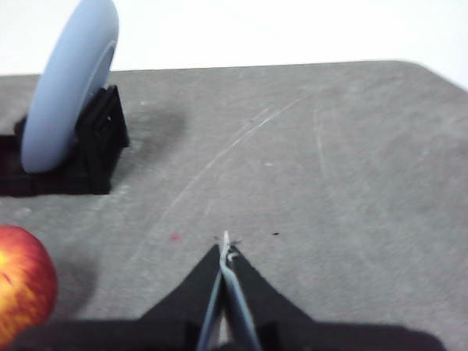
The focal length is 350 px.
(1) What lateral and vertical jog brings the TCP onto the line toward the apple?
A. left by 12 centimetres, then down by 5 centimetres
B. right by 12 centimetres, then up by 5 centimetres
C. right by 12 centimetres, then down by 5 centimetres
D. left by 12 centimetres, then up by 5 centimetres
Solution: A. left by 12 centimetres, then down by 5 centimetres
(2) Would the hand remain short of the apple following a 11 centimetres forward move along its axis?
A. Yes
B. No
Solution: B. No
